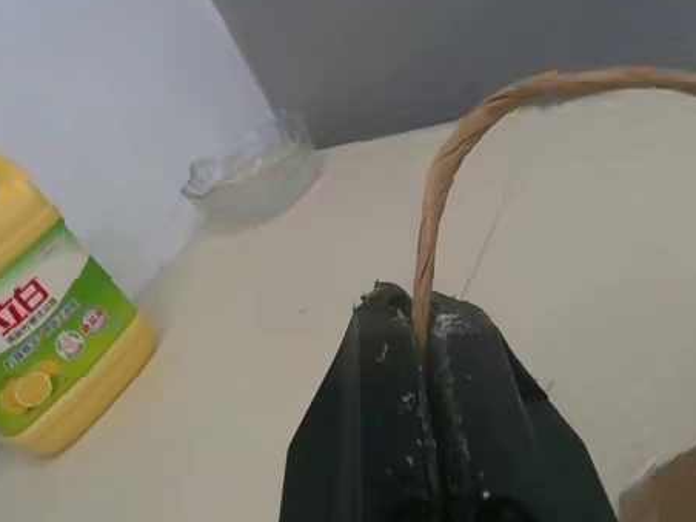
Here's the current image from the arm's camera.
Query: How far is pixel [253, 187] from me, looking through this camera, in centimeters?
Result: 67.6 centimeters.
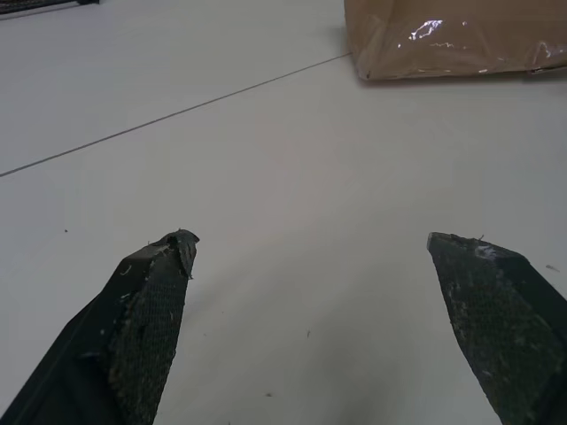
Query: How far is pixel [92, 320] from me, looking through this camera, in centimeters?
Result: 6.2 centimeters.
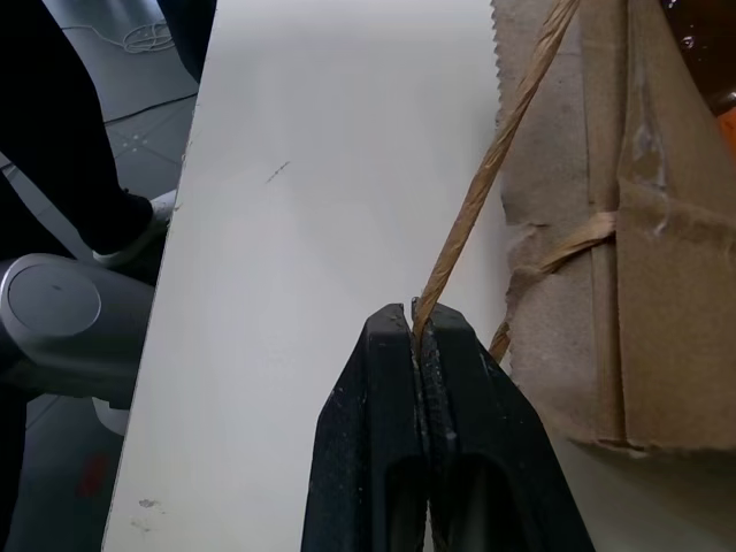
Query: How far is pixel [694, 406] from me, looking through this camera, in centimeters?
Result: 7.0 centimeters.
